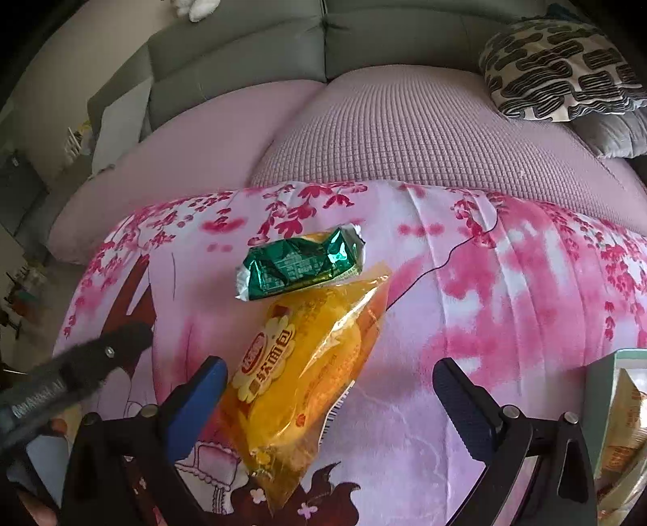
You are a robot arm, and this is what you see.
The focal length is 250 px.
(1) Based on this photo, what's the distance between the spot at x=250, y=147 and the spot at x=401, y=382? (Unit: centimeters) Number only.
Solution: 38.7
(2) does the camera sit more than 60cm from the spot at x=140, y=218
Yes or no?
Solution: No.
(3) What's the camera's distance to the spot at x=401, y=382? (Unit: centimeters) Number only.
Solution: 11.8
(4) What depth would a depth sensor at the camera report for the spot at x=416, y=246? (Unit: centimeters) Number only.
Solution: 15.4
